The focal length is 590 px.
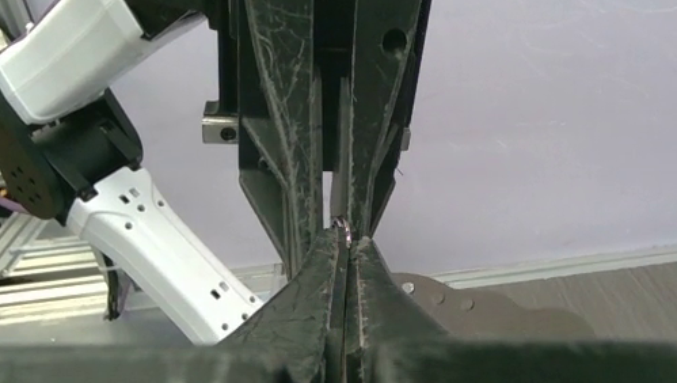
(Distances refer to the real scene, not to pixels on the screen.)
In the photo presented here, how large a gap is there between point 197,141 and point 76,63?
35.4cm

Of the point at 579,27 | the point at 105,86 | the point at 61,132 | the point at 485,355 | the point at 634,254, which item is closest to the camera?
the point at 485,355

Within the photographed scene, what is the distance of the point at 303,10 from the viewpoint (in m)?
0.168

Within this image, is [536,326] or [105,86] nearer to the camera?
[105,86]

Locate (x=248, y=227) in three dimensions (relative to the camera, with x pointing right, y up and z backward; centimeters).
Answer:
(-11.9, -4.8, -79.0)

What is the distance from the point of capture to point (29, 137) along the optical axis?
43.2cm

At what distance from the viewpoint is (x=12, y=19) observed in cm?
63.1

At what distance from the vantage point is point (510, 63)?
681 millimetres

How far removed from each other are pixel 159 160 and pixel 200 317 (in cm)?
33.0

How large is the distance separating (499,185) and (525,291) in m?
0.141

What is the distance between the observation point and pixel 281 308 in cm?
9.6

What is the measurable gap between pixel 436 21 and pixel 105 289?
0.573 meters

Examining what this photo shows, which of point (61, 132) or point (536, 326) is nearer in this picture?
point (61, 132)

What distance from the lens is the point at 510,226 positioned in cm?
79.5

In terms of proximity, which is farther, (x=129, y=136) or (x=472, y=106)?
(x=472, y=106)

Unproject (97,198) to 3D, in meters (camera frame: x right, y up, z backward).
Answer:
(-0.184, -0.006, -0.454)

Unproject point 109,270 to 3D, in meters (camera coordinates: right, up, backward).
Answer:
(-0.303, -0.105, -0.788)

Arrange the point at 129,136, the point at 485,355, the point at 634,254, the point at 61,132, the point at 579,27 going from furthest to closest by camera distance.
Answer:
the point at 634,254
the point at 579,27
the point at 129,136
the point at 61,132
the point at 485,355

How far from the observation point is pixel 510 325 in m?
0.665

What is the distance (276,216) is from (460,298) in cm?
56.2

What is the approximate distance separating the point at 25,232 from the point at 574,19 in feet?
2.961

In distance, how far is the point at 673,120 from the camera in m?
0.718

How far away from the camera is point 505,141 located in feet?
2.401
